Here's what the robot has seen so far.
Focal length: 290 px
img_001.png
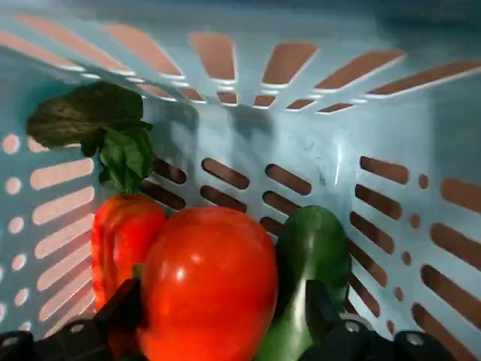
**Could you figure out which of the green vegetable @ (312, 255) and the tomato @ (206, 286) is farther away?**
green vegetable

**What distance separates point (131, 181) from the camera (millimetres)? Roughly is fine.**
168

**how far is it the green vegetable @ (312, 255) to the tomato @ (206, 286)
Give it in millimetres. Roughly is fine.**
66

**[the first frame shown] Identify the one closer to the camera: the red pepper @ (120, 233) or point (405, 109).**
point (405, 109)

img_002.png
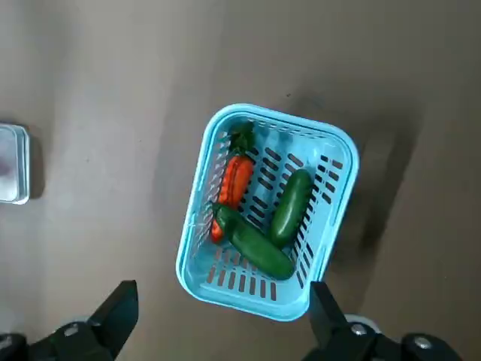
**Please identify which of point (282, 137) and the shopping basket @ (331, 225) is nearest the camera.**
shopping basket @ (331, 225)

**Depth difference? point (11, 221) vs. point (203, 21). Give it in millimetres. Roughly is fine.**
98

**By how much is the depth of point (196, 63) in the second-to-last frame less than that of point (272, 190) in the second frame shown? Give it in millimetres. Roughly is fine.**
451

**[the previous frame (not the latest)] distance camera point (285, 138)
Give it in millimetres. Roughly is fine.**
182

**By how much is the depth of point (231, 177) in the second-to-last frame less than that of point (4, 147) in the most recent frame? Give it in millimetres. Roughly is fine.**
324

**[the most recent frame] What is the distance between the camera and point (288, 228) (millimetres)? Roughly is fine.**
493

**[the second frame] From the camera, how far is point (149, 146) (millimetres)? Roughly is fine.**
529

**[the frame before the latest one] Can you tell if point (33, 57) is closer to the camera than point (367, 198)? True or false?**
true

